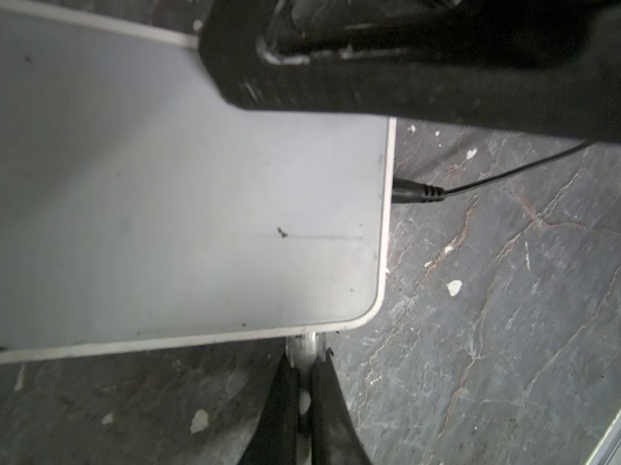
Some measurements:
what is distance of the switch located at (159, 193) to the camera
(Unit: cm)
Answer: 6.8 cm from the camera.
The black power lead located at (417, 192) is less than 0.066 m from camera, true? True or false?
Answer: false
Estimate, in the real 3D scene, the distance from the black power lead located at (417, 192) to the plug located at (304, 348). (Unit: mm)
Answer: Straight line: 65 mm.
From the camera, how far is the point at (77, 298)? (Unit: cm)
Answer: The depth is 6.5 cm.
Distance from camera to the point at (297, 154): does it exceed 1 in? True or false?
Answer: true
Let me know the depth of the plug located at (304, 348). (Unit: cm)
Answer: Maybe 8.4 cm.
